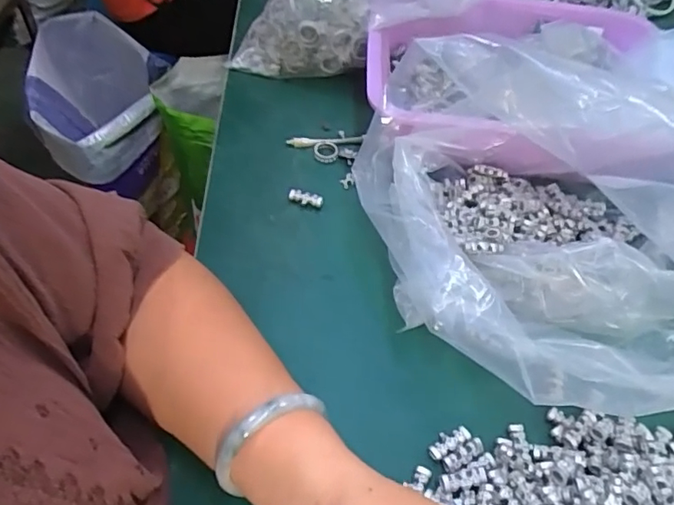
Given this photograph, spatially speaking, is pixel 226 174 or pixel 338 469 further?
pixel 226 174

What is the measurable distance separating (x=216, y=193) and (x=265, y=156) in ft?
0.219

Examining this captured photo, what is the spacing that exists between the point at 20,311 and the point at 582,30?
1.799 feet

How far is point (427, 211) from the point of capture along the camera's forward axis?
38.5 centimetres

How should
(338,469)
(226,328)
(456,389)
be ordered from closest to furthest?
(338,469), (226,328), (456,389)

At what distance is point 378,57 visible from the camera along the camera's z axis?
48.6 centimetres

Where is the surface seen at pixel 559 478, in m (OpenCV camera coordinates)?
(0.136, 0.139, 0.327)

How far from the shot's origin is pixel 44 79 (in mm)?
773

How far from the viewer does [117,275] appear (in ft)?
0.964

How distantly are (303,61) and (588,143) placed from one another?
0.294m

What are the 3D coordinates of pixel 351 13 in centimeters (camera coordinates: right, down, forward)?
(1.5, -23.5, 52.3)

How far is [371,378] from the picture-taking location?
16.63 inches

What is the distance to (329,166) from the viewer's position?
0.505m

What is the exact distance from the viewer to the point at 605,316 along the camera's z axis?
399 millimetres

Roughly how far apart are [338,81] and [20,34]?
5.041 feet

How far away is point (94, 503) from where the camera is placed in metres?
0.235

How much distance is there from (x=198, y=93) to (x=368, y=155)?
438 millimetres

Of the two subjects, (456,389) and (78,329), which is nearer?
(78,329)

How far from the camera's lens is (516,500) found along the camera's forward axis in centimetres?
32.6

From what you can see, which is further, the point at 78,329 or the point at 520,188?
the point at 520,188

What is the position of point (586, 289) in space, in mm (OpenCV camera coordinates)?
(176, 26, 377)

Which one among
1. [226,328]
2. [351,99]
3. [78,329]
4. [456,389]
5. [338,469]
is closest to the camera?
[338,469]

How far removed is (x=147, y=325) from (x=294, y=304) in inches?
5.76
